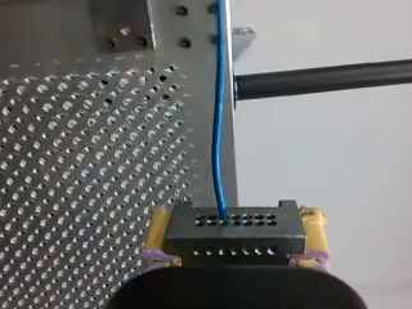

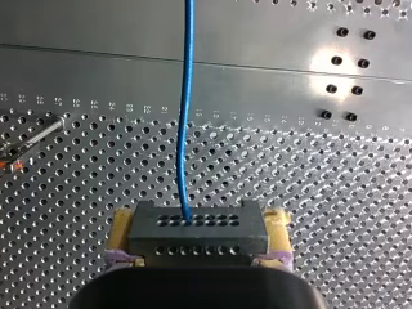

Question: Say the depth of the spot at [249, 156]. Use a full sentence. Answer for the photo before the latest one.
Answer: In camera coordinates, the spot at [249, 156] has a depth of 1190 mm.

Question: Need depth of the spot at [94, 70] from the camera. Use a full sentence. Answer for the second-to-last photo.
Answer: The distance from the camera to the spot at [94, 70] is 403 mm.

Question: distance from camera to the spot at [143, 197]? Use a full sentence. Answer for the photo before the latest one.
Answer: The photo places the spot at [143, 197] at a depth of 475 mm.

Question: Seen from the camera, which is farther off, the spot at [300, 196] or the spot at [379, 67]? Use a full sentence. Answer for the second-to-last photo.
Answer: As for the spot at [300, 196] and the spot at [379, 67], the farther away is the spot at [300, 196].

